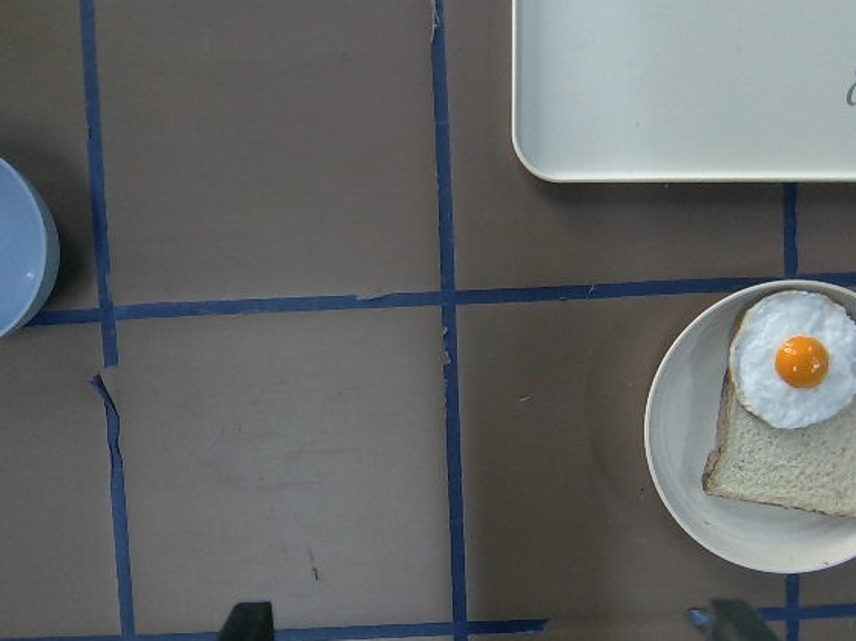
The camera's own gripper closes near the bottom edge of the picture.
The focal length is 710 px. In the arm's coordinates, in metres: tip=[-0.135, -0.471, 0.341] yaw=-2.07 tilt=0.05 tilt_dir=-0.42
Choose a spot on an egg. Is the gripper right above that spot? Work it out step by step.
Egg: at (798, 353)
Spot straight below the gripper: (449, 418)
Gap right in the image ≈ 0.230 m
Gap up in the image ≈ 0.044 m
Image right, in the arm's axes = (cos(yaw), sin(yaw)) = (cos(-2.07), sin(-2.07)) = (-0.479, -0.878)
Image up, in the arm's axes = (-sin(yaw), cos(yaw)) = (0.878, -0.479)
Move = gap right · image right + gap up · image up = 0.230 · (-0.479, -0.878) + 0.044 · (0.878, -0.479) = (-0.072, -0.223) m
New position = tip + move = (-0.135, -0.471) + (-0.072, -0.223) = (-0.207, -0.694) m
Length of the move = √((-0.072)² + (-0.223)²) = 0.234 m
Lined up (within 0.02 m)? 0.234 ≥ 0.02, so no
